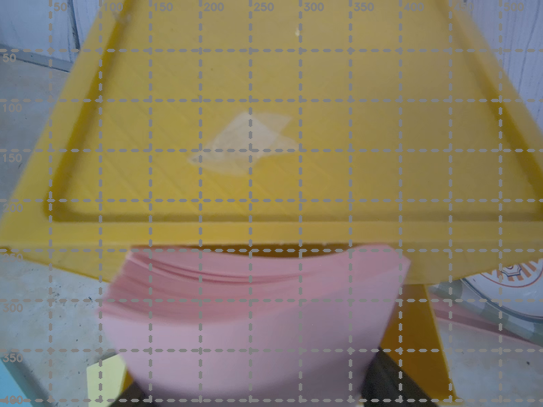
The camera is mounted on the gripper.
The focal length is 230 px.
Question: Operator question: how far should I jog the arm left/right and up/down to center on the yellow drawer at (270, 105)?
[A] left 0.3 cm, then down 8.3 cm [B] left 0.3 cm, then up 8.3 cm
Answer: [B] left 0.3 cm, then up 8.3 cm

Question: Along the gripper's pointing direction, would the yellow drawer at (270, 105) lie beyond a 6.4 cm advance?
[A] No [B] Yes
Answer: [A] No

